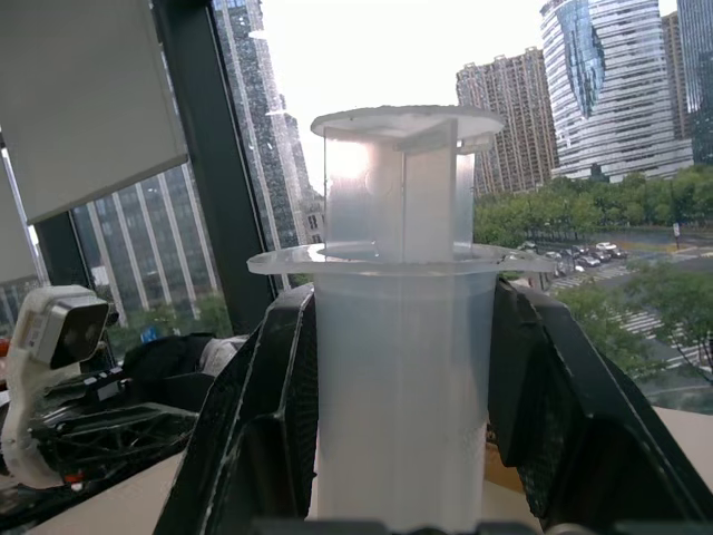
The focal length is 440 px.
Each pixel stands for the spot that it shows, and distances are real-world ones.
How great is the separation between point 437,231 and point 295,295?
3.0 cm

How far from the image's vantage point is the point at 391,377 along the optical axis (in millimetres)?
81

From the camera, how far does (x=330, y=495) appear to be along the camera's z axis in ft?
0.296

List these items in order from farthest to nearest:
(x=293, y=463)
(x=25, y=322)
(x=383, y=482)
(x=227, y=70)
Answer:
(x=227, y=70)
(x=25, y=322)
(x=383, y=482)
(x=293, y=463)

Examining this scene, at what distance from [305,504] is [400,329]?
3.2 cm

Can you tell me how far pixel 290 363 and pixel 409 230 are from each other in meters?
0.032

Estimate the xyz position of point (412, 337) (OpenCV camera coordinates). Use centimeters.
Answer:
(1.1, 1.2, 7.7)

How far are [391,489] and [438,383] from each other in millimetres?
27

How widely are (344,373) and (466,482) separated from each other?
0.111 feet

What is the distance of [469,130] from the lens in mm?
76

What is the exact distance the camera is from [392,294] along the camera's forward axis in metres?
0.078

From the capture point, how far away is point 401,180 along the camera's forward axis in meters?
0.081

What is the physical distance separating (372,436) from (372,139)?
57mm

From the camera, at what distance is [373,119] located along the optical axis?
0.081 m

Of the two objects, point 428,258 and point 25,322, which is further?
point 25,322

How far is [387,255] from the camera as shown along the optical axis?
0.083 metres

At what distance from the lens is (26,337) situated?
0.810ft

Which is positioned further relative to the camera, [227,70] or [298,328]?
[227,70]

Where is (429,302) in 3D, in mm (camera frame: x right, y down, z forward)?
(14, 6, 76)

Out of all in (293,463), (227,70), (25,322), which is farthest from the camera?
(227,70)

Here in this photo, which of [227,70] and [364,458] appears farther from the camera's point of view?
[227,70]

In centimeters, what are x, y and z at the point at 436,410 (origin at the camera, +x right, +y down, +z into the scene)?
(1.6, 2.7, 8.1)

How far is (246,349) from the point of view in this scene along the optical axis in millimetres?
74
